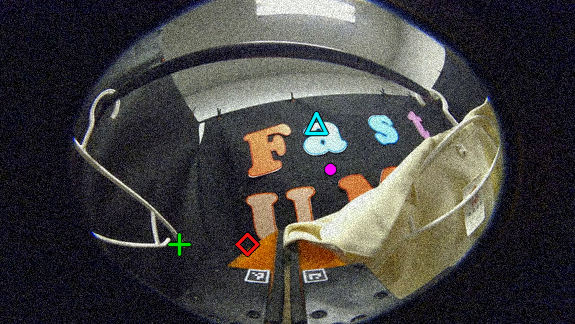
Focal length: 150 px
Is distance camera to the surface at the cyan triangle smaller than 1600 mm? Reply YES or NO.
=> YES
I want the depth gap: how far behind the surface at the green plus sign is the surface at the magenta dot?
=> 461 mm
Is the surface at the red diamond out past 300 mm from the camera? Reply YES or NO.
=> YES
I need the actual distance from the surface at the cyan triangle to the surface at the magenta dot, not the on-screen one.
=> 312 mm
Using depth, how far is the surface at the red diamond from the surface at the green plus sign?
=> 551 mm
